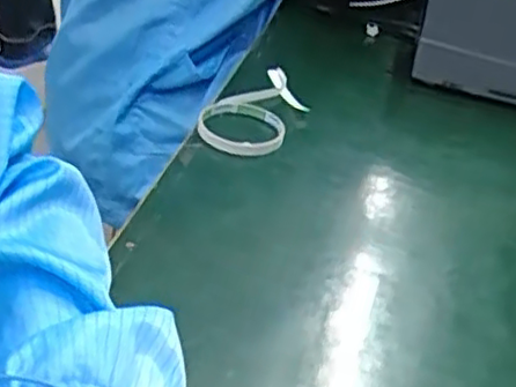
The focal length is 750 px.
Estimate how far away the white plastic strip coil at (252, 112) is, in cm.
74.2
